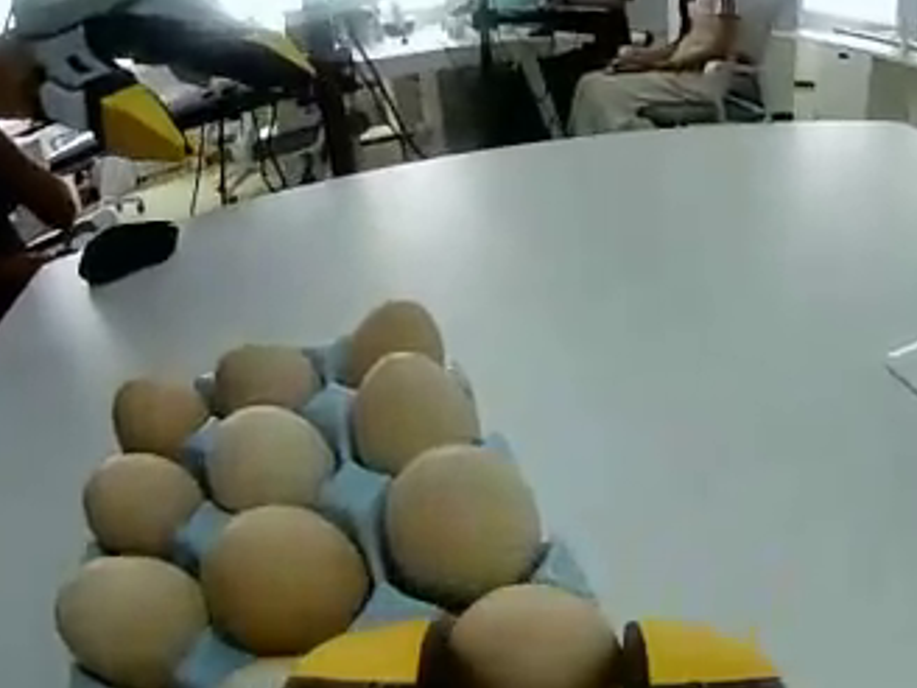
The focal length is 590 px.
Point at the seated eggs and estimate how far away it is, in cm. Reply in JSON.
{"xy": [462, 518], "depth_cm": 13.9}
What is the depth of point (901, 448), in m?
0.212
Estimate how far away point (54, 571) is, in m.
0.169
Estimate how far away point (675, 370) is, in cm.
26.6
